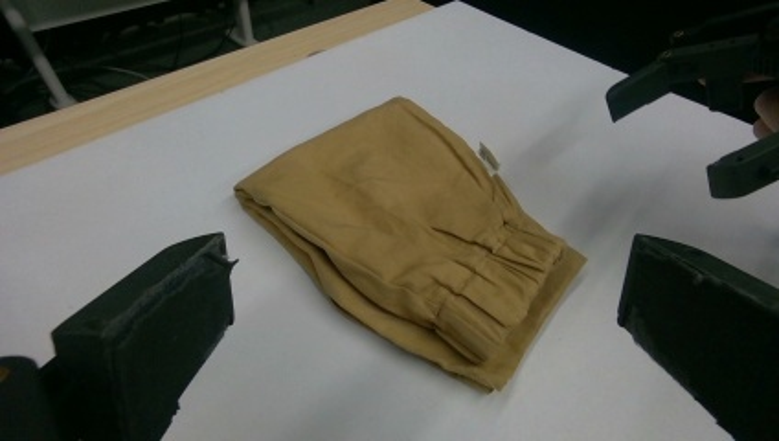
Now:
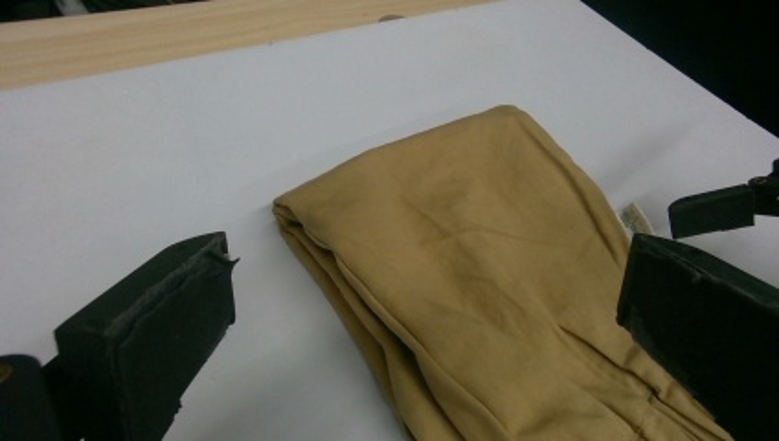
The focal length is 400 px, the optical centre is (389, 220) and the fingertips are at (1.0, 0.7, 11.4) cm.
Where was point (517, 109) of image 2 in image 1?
[402, 98]
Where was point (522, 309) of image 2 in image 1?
[402, 220]
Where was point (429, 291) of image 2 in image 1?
[339, 219]
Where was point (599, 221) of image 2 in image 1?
[464, 160]
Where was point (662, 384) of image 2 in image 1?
[494, 245]
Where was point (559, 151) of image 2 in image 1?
[433, 120]
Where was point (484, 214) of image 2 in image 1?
[379, 170]
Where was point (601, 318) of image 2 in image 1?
[461, 218]
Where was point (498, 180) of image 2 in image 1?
[391, 148]
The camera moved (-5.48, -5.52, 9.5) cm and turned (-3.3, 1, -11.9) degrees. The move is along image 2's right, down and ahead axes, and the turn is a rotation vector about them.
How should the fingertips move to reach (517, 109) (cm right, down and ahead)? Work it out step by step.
In image 1: (402, 98)
Lens distortion: small
Without the rotation = (402, 98) rotated by (3.3, -1, 11.9) degrees = (423, 77)
Shift in x = 423 − 517 = -94 px
Pixels from centre = 423 − 389 = 34 px
Depth = (focal length × move right − pixels from centre × move ahead) ÷ shift = (400 × (-5.48) − 34 × 9.5) ÷ (-94) = (-2192 − 323) ÷ (-94) = -2515 ÷ (-94) = 26.8 cm
Right of the camera = (x − centre x) × depth ÷ focal length = (517 − 389) × 26.8 ÷ 400 = 8.6 cm
Down from the camera = (y − centre y) × depth ÷ focal length = (109 − 220) × 26.8 ÷ 400 = -7.4 cm
Offset = (right, down, depth) − fingertips = (8.6, -7.4, 26.8) − (1.0, 0.7, 11.4) = (7.6, -8.1, 15.4) cm
If I closed now, would that point be between the fingertips? no
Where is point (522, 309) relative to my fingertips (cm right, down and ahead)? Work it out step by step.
In image 1: (402, 220)
Lens distortion: small
Without the rotation = (402, 220) rotated by (3.3, -1, 11.9) degrees = (397, 199)
Shift in x = 397 − 522 = -125 px
Pixels from centre = 397 − 389 = 8 px
Depth = (focal length × move right − pixels from centre × move ahead) ÷ shift = (400 × (-5.48) − 8 × 9.5) ÷ (-125) = (-2192 − 76) ÷ (-125) = -2268 ÷ (-125) = 18.1 cm
Right of the camera = (x − centre x) × depth ÷ focal length = (522 − 389) × 18.1 ÷ 400 = 6.0 cm
Down from the camera = (y − centre y) × depth ÷ focal length = (309 − 220) × 18.1 ÷ 400 = 4.0 cm
Offset = (right, down, depth) − fingertips = (6.0, 4.0, 18.1) − (1.0, 0.7, 11.4) = (5.0, 3.3, 6.7) cm
If I closed now, would that point be between the fingertips? no
